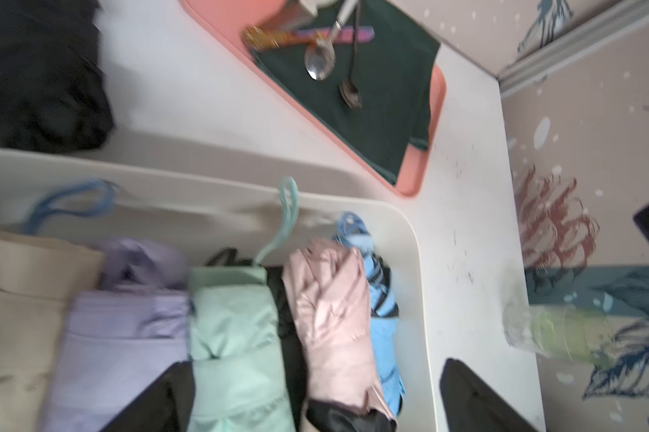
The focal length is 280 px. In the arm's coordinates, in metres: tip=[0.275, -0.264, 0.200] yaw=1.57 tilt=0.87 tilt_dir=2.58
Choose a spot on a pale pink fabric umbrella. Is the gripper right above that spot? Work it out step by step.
Pale pink fabric umbrella: at (324, 277)
Spot straight below the gripper: (239, 336)
Offset right in the image ≈ 0.055 m
Offset up in the image ≈ 0.032 m
Image right, in the arm's axes = (cos(yaw), sin(yaw)) = (cos(1.57), sin(1.57)) = (0.001, 1.000)
Image up, in the arm's axes = (-sin(yaw), cos(yaw)) = (-1.000, 0.001)
Move = offset right × image right + offset up × image up = 0.055 × (0.001, 1.000) + 0.032 × (-1.000, 0.001) = (-0.032, 0.055) m
New position = tip + move = (0.275, -0.264) + (-0.032, 0.055) = (0.243, -0.209) m
Distance to move = √((-0.032)² + 0.055²) = 0.064 m
Lined up (within 0.02 m)? 0.064 ≥ 0.02, so no
